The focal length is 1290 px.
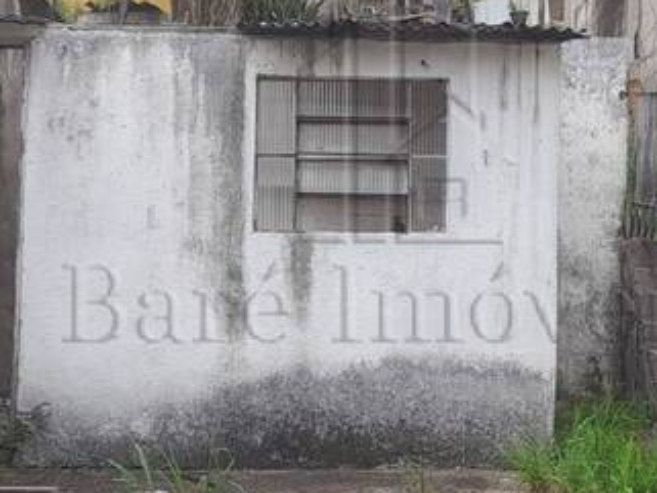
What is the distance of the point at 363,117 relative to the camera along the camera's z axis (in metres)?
8.09

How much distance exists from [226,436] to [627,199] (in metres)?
3.67

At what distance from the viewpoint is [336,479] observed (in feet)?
25.4

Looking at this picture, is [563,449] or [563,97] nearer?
[563,449]

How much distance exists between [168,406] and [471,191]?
7.49 feet

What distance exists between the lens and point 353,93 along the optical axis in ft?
26.5

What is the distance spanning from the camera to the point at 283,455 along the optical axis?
8.01 metres

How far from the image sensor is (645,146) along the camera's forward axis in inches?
396

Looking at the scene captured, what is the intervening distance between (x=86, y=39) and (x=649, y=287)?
4407 mm

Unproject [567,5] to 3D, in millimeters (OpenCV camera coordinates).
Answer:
(3590, -3616, 18956)

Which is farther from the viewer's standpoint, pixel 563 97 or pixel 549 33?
pixel 563 97

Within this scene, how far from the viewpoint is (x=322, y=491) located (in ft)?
24.1

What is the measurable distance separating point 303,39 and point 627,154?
2839 millimetres

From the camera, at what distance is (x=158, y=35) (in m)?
7.91

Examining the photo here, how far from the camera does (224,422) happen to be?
799 cm

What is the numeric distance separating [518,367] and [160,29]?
120 inches

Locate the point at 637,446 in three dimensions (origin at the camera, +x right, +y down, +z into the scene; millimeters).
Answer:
(1574, 1019, 6565)

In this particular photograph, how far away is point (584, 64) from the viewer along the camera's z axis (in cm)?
934

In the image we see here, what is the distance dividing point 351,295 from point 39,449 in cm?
209

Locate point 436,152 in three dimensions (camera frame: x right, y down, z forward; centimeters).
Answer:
(68, -59, 808)
